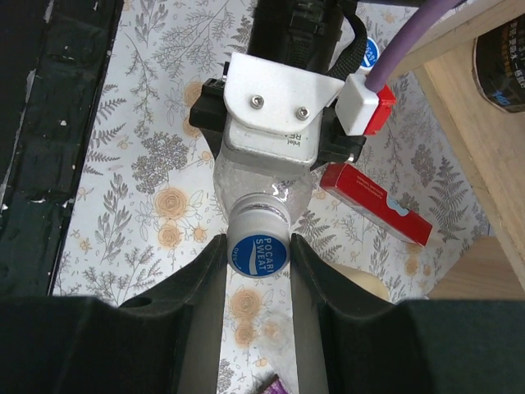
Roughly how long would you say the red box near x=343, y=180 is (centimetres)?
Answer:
About 19.6 centimetres
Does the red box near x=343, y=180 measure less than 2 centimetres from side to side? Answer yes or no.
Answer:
No
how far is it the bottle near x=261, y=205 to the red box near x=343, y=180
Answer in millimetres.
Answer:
About 325 millimetres
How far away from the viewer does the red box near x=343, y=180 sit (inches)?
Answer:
About 17.8 inches
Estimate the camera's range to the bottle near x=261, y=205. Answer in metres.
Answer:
About 0.148 metres
